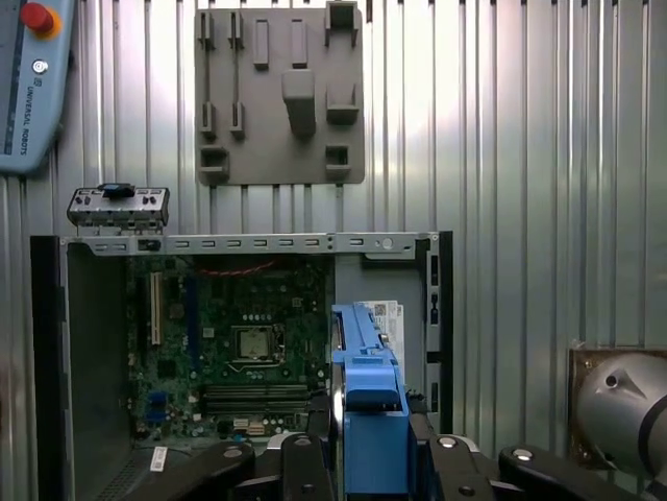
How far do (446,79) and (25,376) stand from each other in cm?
65.6

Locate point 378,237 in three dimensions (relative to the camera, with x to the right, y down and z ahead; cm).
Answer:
(3.9, -1.5, 35.2)

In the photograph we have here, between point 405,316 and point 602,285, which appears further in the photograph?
point 602,285

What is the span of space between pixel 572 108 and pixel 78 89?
63.0 cm

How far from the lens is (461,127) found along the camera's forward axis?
1.726ft

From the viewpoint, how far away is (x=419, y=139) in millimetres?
525

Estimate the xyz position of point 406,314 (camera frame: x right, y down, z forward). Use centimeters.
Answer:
(6.6, 5.3, 36.8)

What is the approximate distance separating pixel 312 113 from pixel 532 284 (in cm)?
35.1

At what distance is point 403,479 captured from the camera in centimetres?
12.9

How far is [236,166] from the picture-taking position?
51.2 cm

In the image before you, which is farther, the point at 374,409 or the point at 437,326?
the point at 437,326

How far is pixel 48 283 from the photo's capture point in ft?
1.135

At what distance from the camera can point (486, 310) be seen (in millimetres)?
531

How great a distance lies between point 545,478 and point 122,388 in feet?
1.669

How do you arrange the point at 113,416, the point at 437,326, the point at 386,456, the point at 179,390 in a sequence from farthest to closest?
the point at 179,390 > the point at 113,416 > the point at 437,326 > the point at 386,456

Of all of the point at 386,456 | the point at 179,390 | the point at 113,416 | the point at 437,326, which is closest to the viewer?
the point at 386,456

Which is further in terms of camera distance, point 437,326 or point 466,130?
point 466,130

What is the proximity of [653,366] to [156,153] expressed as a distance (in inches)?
26.07

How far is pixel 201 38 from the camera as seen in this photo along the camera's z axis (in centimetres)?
48.6

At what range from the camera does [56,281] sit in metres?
0.348

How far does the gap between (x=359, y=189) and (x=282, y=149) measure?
10.7cm

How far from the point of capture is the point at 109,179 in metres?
0.515

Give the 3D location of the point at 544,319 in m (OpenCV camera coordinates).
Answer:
(0.275, 0.084, 0.533)
